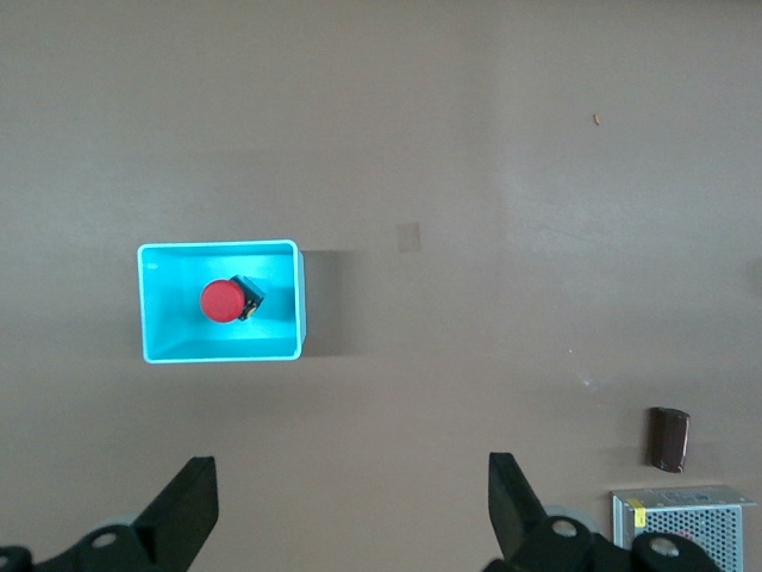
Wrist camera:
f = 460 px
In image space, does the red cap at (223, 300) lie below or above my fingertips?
The red cap at (223, 300) appears above the fingertips in the picture.
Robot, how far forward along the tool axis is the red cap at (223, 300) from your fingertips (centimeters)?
Something like 24.3cm.
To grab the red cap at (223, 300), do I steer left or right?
The red cap at (223, 300)? left.
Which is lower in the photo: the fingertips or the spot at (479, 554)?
In the photo, the spot at (479, 554) appears lower than the fingertips.
